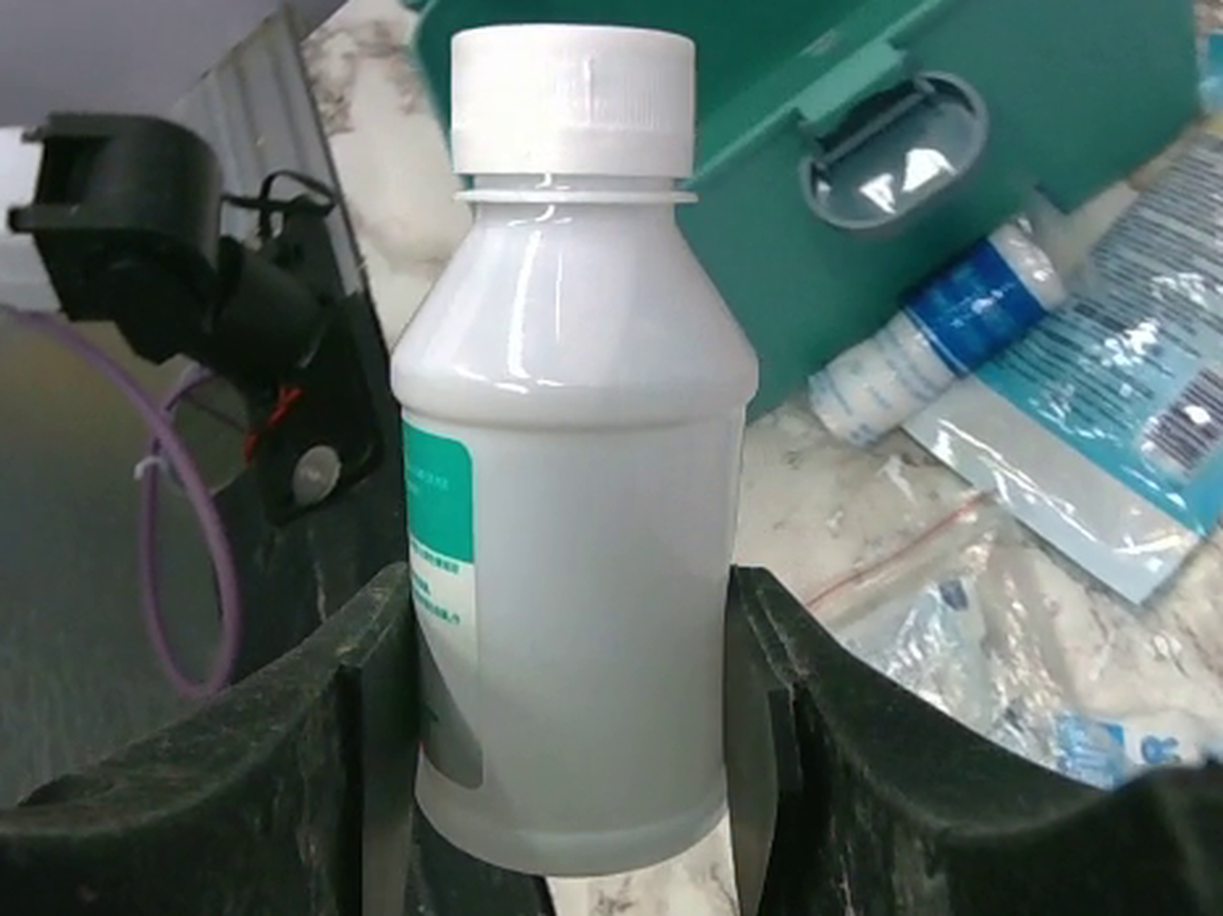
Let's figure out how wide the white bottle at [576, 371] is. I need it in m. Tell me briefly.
About 0.039 meters, judging by the image.

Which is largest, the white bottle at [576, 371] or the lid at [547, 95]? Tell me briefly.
Looks like the white bottle.

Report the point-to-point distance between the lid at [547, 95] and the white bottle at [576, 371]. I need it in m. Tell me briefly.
Around 0.029 meters, point to point.

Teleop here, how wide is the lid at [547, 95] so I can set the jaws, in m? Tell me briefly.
Somewhere near 0.015 meters.

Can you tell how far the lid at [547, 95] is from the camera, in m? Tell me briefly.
0.109 meters, roughly.

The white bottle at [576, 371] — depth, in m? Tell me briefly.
Roughly 0.110 meters.

